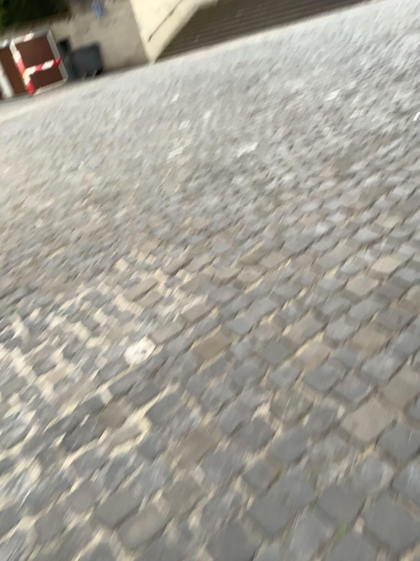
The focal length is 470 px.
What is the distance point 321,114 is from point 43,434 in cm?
404

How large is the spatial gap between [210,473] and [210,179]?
276 cm

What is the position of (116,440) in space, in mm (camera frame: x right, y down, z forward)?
(-368, 626, 1822)

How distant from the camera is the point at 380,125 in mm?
3932

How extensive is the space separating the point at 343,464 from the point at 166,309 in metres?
1.27

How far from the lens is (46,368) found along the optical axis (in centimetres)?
239

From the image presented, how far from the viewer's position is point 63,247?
3.60 meters

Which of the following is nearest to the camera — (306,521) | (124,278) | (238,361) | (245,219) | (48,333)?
(306,521)

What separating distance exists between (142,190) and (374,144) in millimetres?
1978

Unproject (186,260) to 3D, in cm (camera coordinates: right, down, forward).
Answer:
(-15, -11, 285)

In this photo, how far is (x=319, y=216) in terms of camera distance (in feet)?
9.29

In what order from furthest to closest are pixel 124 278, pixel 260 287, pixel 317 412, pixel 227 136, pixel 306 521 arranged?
1. pixel 227 136
2. pixel 124 278
3. pixel 260 287
4. pixel 317 412
5. pixel 306 521

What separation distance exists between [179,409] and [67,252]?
79.7 inches

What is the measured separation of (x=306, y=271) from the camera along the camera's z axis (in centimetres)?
240

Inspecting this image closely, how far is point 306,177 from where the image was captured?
338 centimetres

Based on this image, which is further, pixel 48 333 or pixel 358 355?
pixel 48 333

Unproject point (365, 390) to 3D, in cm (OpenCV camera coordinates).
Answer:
(56, 40, 169)

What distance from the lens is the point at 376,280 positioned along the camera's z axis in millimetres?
2184

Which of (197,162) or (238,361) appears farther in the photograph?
(197,162)

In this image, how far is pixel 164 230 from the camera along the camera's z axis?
3320mm

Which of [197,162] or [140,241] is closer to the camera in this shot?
[140,241]

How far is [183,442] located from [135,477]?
0.21 m

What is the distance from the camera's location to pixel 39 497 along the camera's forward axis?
67.2 inches
